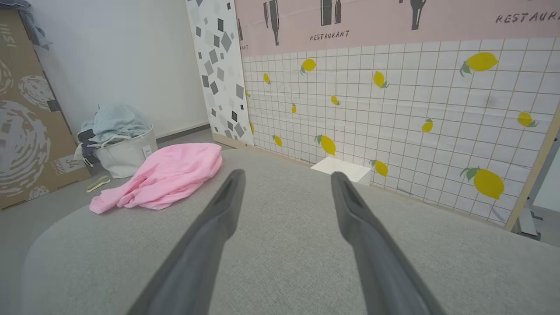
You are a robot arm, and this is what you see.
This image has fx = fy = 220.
What's the distance from my viewpoint to pixel (520, 289)?
Approximately 210 mm.

What's the distance from my viewpoint to pixel (279, 260)?
Approximately 270 mm.

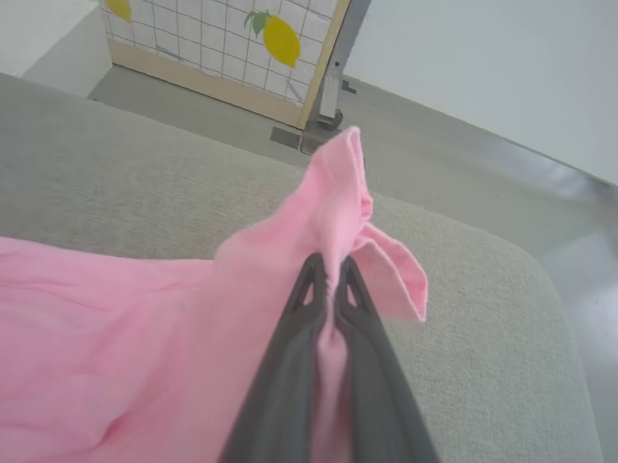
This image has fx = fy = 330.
What's the distance from my viewpoint to pixel (66, 339)?
Approximately 175 mm.

What's the distance from my viewpoint to pixel (411, 342)?
Approximately 252 mm.

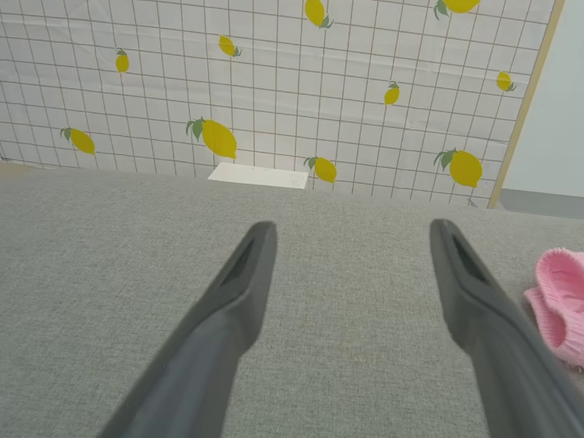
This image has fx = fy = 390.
What's the distance from my viewpoint to pixel (48, 307)?
Approximately 267 mm.

What's the distance from my viewpoint to pixel (226, 47)?
Approximately 813 mm.

